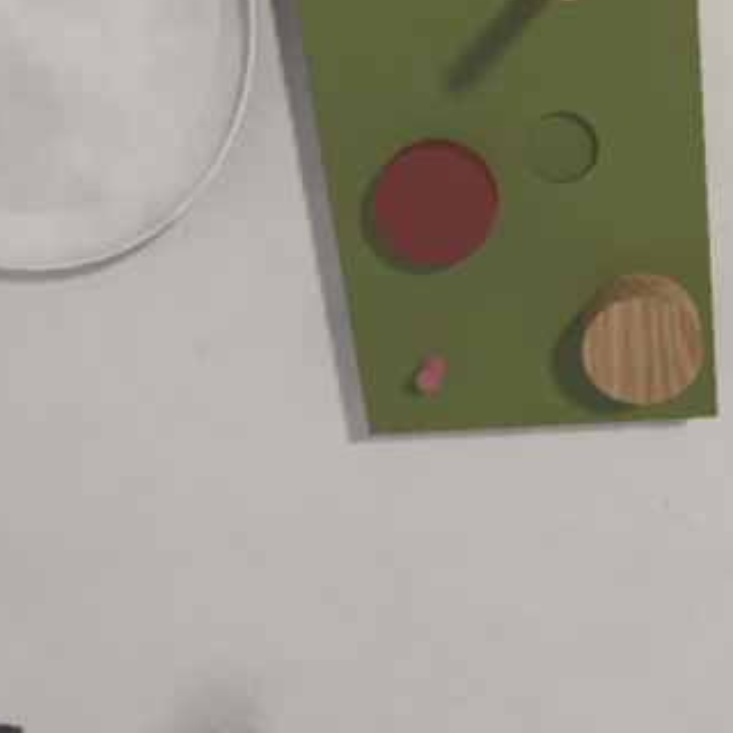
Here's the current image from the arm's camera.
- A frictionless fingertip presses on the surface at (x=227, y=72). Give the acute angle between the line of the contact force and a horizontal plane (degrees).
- 64°.
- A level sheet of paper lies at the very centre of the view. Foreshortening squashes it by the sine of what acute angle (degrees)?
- 62°.
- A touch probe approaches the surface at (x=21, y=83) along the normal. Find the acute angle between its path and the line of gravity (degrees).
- 0°.
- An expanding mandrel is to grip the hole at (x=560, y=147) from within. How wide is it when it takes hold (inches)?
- 1 inch.
